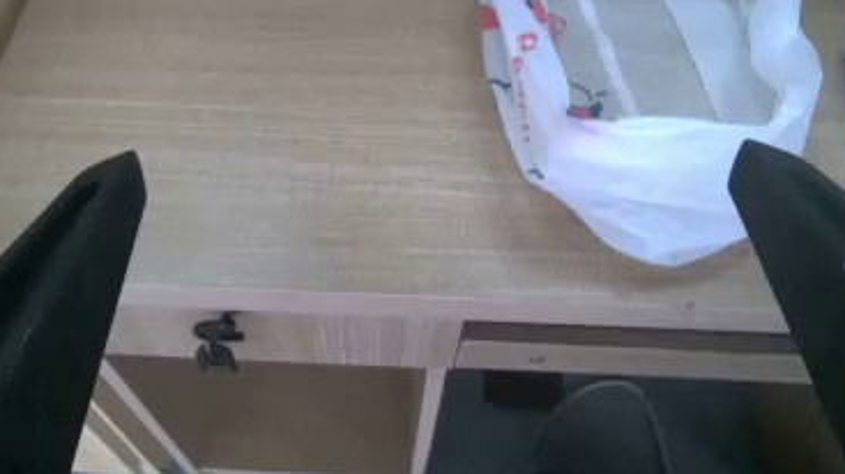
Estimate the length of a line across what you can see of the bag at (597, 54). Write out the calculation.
Physical size ~ 20.8 cm
Edges: (489, 73), (798, 20)
Size in pixels = sqrt((798 - 489)**2 + (73 - 20)**2) = 314 px
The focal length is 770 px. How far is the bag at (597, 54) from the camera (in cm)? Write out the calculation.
Depth = focal length * physical size / size in pixels = 770 * 20.8 / 314 = 51.0 cm
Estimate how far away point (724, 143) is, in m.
0.38
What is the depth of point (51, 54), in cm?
52.5
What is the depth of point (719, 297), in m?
0.43
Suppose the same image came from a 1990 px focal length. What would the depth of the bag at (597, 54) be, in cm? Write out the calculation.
Depth = focal length * physical size / size in pixels = 1990 * 20.8 / 314 = 131.8 cm
